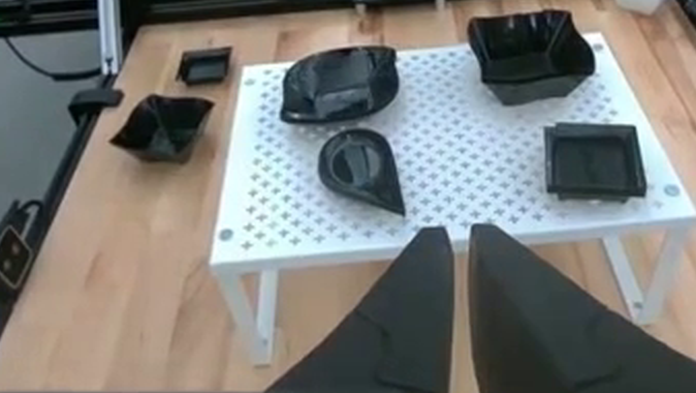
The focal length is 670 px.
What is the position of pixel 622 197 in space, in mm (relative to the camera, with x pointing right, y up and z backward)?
(176, -1, -416)

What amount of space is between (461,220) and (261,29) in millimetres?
528

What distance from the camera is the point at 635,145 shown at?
439mm

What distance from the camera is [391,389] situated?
5.9 cm

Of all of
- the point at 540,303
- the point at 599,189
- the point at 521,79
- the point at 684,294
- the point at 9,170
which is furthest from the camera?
the point at 9,170

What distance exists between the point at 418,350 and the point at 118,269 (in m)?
0.600

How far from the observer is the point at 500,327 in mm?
82

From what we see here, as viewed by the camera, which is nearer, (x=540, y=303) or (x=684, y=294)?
(x=540, y=303)

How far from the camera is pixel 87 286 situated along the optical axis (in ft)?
2.024

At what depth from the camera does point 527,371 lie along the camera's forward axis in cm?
7.2

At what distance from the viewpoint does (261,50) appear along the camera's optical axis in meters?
0.841

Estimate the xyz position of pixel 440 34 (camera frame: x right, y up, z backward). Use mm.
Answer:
(118, 205, -825)

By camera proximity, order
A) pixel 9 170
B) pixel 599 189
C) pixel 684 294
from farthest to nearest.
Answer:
pixel 9 170
pixel 684 294
pixel 599 189

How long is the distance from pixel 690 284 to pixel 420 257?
534mm

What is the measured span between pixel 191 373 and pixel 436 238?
486mm

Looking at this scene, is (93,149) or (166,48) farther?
(166,48)

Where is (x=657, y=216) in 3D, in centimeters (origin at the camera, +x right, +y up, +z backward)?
(20.2, -1.3, -42.3)

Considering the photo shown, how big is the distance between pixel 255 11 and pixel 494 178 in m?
0.547

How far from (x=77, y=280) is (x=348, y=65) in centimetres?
31.5

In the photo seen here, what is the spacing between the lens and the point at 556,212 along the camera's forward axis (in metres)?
0.436

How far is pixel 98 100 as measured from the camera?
792 millimetres

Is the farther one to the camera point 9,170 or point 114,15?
point 9,170

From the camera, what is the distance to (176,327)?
577 mm
